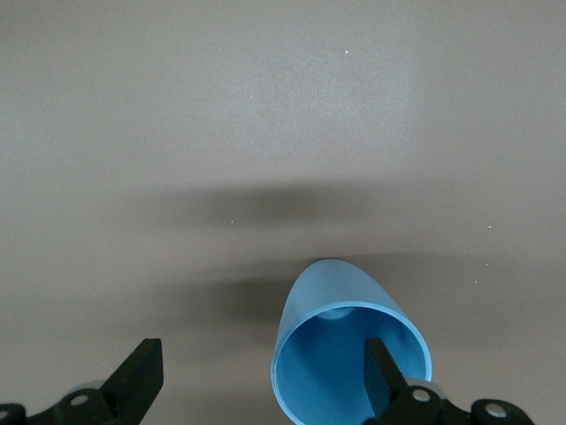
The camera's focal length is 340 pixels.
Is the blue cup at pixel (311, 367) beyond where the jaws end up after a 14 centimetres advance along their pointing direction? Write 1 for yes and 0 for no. 0
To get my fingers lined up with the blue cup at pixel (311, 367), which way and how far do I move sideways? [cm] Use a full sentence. The lateral move that lines the hand up with the blue cup at pixel (311, 367) is 2.7 centimetres to the right.
